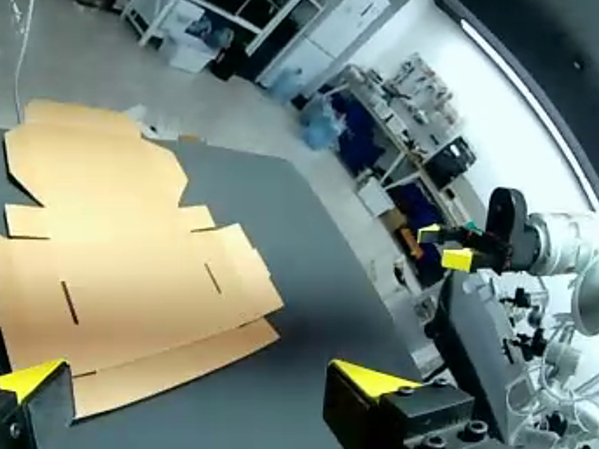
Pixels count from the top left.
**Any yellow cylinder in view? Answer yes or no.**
no

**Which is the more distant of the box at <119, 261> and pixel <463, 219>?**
pixel <463, 219>

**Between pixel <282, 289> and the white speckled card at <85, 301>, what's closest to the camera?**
no white speckled card in view

